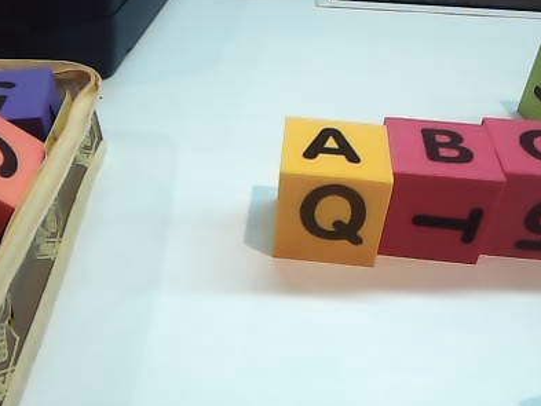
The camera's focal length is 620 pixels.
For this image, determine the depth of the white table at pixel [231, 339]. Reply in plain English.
The white table at pixel [231, 339] sits 26 centimeters from the camera.
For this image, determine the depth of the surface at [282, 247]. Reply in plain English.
The surface at [282, 247] sits 30 centimeters from the camera.
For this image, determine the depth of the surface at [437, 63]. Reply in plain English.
The surface at [437, 63] sits 49 centimeters from the camera.
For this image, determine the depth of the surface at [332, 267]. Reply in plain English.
The surface at [332, 267] sits 30 centimeters from the camera.
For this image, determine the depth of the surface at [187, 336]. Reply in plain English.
The surface at [187, 336] sits 26 centimeters from the camera.
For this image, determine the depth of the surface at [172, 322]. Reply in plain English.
The surface at [172, 322] sits 27 centimeters from the camera.
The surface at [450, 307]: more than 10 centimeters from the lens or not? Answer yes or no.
Yes.
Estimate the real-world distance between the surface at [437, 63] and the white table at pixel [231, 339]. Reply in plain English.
The distance separating the surface at [437, 63] and the white table at pixel [231, 339] is roughly 32 centimeters.
